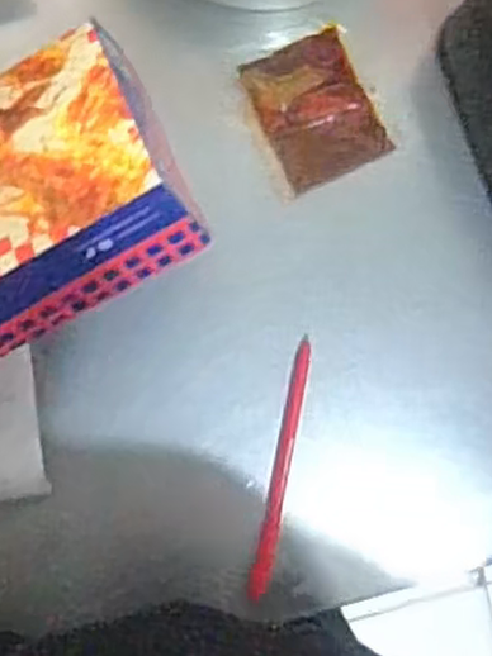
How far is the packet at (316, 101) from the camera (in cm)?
57.0
